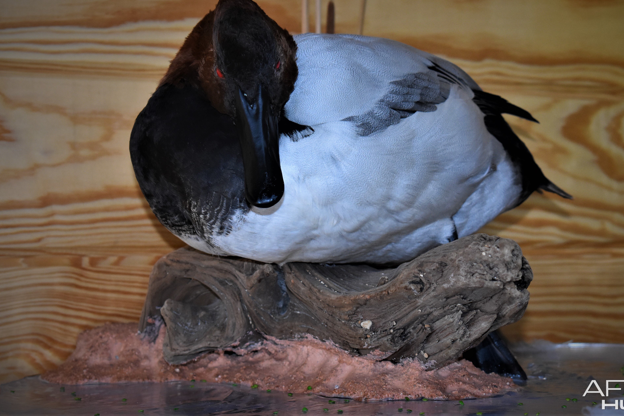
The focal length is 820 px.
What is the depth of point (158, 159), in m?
0.687
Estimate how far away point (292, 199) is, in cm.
65.2
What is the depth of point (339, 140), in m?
0.662
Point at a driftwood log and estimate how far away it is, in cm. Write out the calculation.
Pixel: (340, 302)
Endpoints: (142, 311), (527, 296)
Span in pixels = √((527 - 142)² + (311 - 296)²) = 385 px
Physical span ≈ 33.4 cm
Distance = focal length · physical span / span in pixels = 820 · 33.4 / 385 = 71.1 cm
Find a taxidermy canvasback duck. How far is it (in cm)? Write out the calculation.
Pixel: (322, 144)
Endpoints: (136, 123), (570, 197)
Span in pixels = √((570 - 136)² + (197 - 123)²) = 440 px
Physical span ≈ 36.8 cm
Distance = focal length · physical span / span in pixels = 820 · 36.8 / 440 = 68.6 cm
